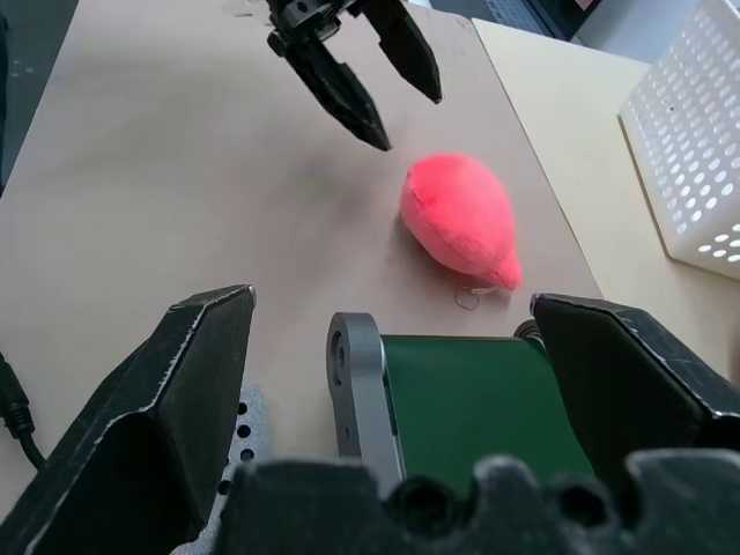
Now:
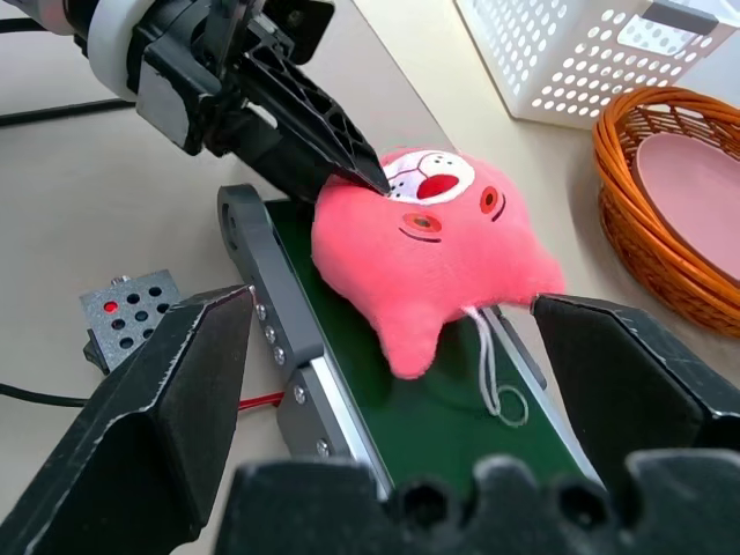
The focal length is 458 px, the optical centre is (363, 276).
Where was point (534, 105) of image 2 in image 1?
[701, 251]
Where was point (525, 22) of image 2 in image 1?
[708, 159]
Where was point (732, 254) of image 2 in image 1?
out of view
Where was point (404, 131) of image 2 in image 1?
[542, 253]
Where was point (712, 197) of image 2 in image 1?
out of view
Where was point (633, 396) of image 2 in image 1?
on the gripper
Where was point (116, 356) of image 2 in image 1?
hidden
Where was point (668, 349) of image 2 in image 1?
on the gripper
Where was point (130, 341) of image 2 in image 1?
hidden
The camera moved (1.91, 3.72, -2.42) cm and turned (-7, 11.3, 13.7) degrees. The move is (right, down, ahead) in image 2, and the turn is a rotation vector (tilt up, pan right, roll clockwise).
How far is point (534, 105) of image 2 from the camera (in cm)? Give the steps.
In image 1: (701, 251)
Lens distortion: small
Without the rotation = (701, 251) rotated by (7, -11.3, -13.7) degrees = (564, 138)
Disparity in y = 138 - 105 = 33 px
Pixels from centre = 138 - 276 = -138 px
Depth = (focal length * move down - pixels from centre * move ahead) / disparity = (458 * 3.72 - (-138) * (-2.42)) / 33 = (1703.76 - 333.96) / 33 = 1369.8 / 33 = 41.5 cm
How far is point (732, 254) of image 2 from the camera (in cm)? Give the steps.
In image 1: out of view, so can't triangulate
Estimated depth ~ 36.5 cm
